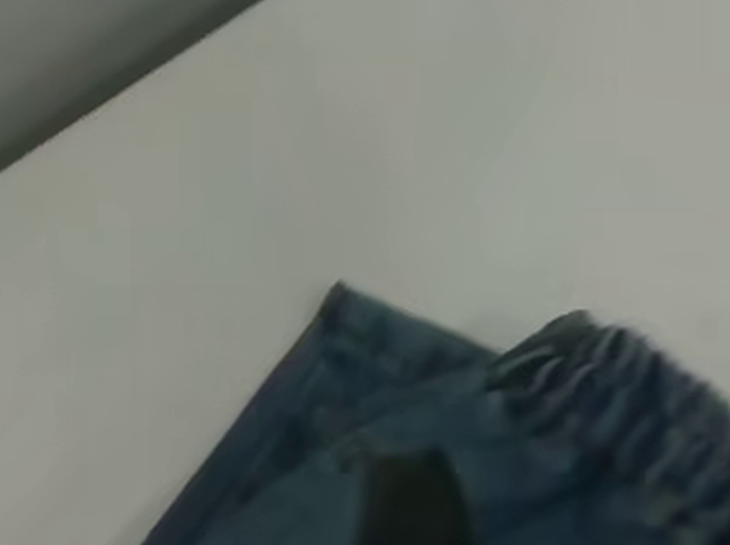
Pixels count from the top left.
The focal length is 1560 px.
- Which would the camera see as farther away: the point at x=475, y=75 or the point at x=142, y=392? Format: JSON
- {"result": "point at x=475, y=75"}
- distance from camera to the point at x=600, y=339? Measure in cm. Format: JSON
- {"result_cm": 54.3}
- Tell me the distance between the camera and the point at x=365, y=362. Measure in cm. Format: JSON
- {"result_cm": 53.8}
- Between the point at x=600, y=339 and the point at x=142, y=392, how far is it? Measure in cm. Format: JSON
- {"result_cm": 15.7}
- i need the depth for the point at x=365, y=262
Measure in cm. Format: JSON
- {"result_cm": 56.8}
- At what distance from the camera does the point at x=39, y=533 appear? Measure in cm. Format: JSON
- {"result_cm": 49.3}
